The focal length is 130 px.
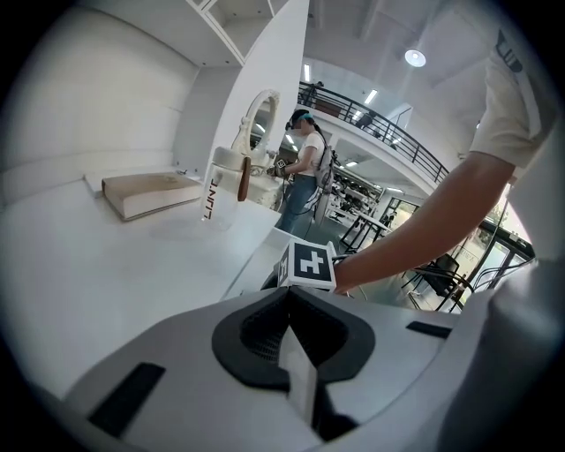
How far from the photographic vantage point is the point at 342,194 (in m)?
3.918

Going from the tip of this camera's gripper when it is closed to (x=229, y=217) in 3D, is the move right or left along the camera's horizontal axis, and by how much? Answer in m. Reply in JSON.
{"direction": "left", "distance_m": 0.120}

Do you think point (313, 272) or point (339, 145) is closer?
point (313, 272)

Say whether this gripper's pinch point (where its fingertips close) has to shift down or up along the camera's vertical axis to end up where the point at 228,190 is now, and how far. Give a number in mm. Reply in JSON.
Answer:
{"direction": "up", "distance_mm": 116}

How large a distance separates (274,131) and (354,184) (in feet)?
10.674

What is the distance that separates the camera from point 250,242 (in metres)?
0.278

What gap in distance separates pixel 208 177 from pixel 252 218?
18.2cm

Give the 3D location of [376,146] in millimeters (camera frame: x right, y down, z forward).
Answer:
(2570, -2167, 2978)

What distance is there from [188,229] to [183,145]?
0.513m

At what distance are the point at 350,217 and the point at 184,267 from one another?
14.670ft

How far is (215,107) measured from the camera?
0.393 metres

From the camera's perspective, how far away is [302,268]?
0.504ft

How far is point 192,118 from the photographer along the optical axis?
0.416 m

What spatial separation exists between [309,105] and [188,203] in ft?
14.695

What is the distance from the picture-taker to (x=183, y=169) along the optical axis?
0.496m

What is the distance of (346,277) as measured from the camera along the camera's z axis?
8.11 inches

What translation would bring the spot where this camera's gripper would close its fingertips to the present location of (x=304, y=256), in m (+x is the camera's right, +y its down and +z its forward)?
(0.017, -0.012, 0.057)

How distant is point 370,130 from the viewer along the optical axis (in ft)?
9.941

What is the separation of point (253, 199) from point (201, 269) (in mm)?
792

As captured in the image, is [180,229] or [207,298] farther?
[180,229]

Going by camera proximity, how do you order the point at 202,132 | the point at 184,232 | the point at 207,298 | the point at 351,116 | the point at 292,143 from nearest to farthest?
the point at 207,298 < the point at 184,232 < the point at 202,132 < the point at 351,116 < the point at 292,143

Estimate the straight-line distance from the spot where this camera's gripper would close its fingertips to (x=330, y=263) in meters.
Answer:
0.080

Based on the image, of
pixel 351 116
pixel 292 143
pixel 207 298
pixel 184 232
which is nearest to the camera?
pixel 207 298

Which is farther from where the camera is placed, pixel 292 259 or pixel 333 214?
pixel 333 214

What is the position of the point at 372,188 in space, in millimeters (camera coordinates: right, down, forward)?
(2767, -1136, 3696)

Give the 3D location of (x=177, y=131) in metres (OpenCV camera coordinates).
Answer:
(-0.497, -0.428, 0.441)

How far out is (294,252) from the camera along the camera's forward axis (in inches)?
6.59
